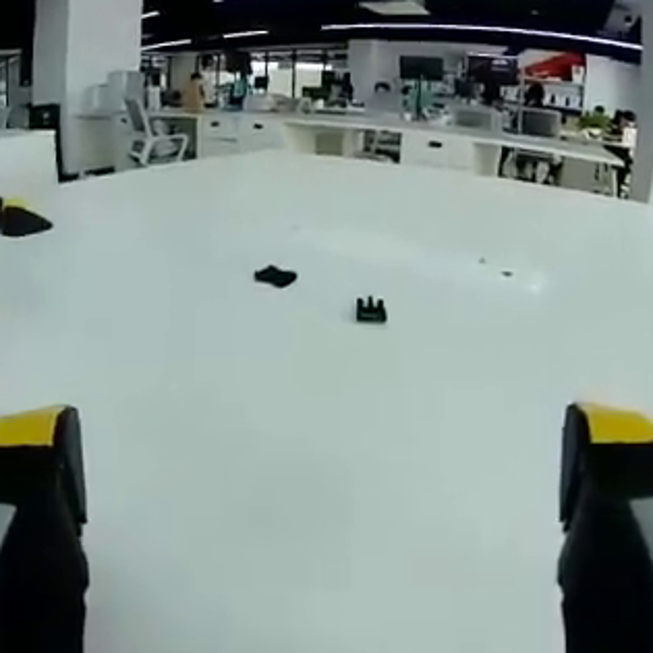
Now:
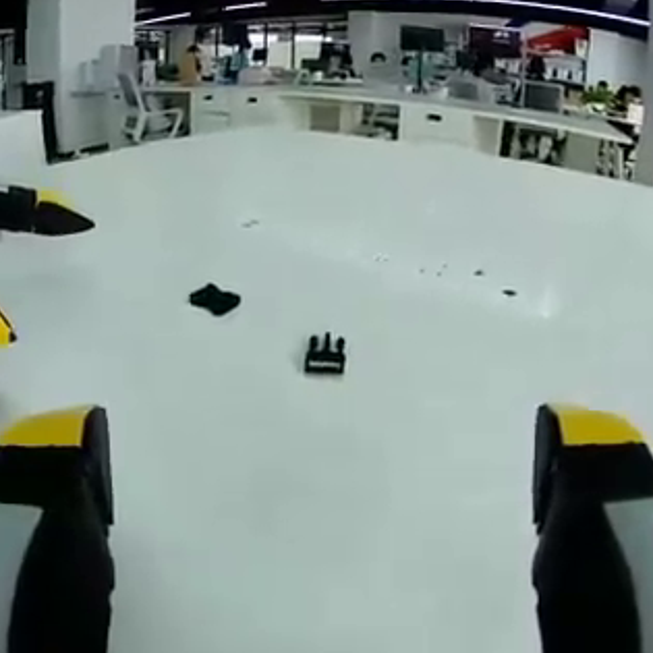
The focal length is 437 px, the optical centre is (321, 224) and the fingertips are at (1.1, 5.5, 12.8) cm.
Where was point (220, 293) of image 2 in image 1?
[277, 275]
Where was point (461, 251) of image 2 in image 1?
[471, 256]
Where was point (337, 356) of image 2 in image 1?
[380, 315]
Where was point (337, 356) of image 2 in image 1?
[380, 315]
